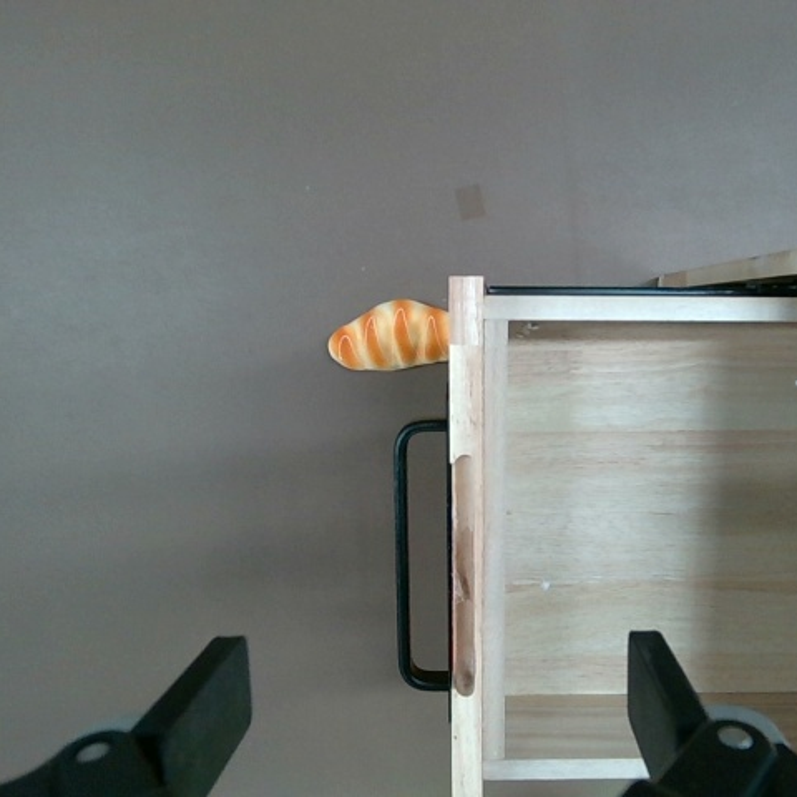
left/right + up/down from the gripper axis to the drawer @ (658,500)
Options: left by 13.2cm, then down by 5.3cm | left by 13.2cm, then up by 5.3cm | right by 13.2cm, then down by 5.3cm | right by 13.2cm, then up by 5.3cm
right by 13.2cm, then down by 5.3cm
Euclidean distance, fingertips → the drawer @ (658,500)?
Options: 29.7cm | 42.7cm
29.7cm
